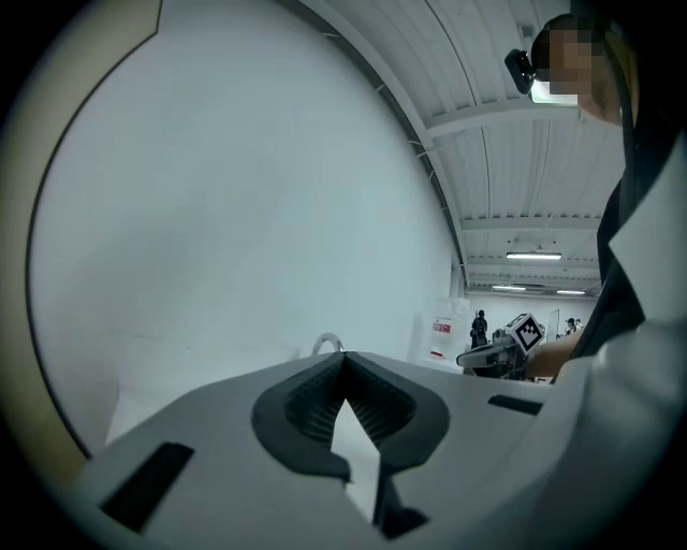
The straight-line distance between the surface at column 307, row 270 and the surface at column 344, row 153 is 57.8 centimeters.
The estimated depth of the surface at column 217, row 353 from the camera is 34.0 centimeters.
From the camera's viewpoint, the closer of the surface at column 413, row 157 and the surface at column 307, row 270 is the surface at column 307, row 270.
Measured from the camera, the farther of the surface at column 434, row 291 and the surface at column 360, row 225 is the surface at column 434, row 291.
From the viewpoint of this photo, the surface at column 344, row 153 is 65.9 centimeters away.
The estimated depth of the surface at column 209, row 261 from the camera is 33.4 centimeters.
